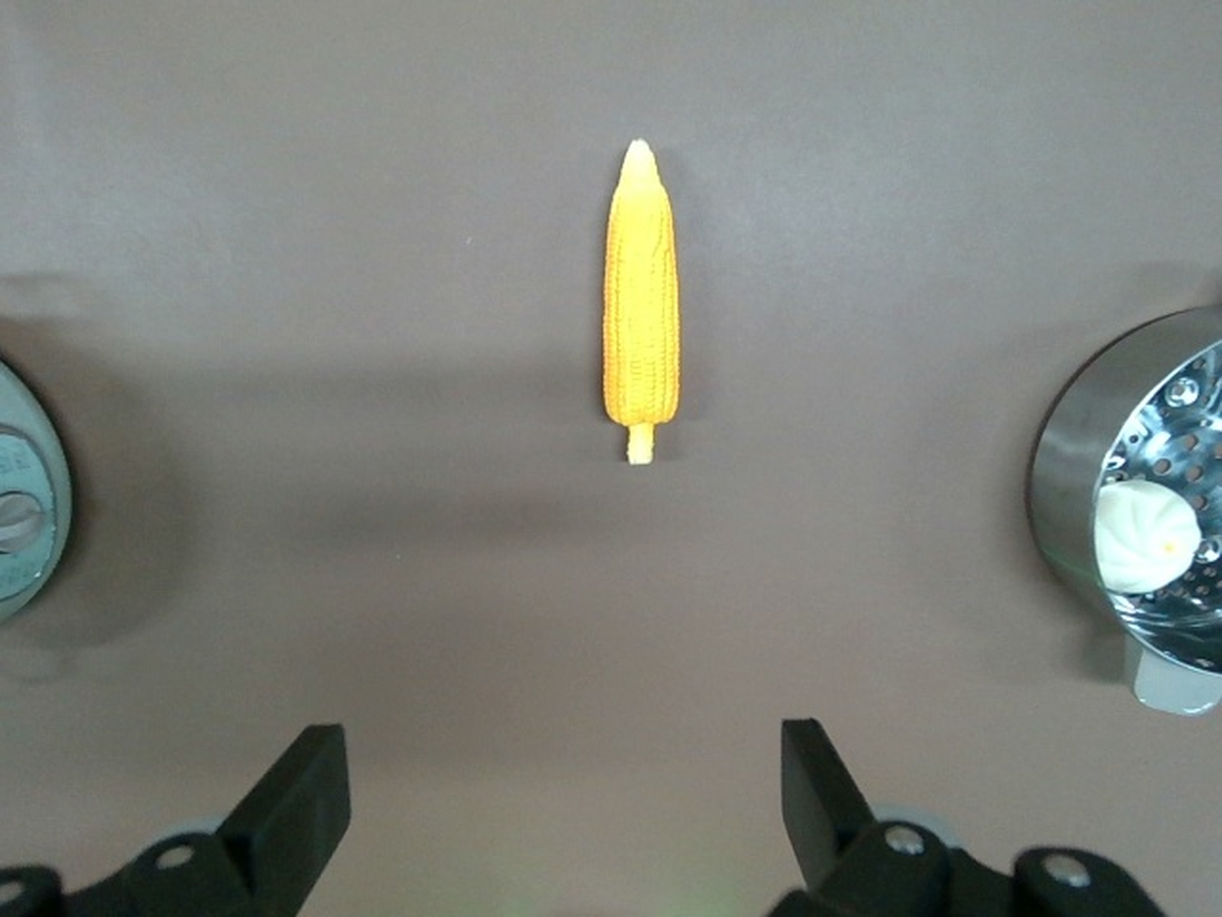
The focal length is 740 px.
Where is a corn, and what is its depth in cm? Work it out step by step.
Pixel: (642, 277)
Opposite edges: (641, 140), (641, 463)
Apparent size = 463 - 140 = 323 px
Real size ~ 20.8 cm
Distance = focal length * real size / apparent size = 740 * 20.8 / 323 = 47.7 cm
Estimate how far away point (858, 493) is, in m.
0.536
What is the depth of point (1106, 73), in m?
0.462
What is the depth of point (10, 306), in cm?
52.6
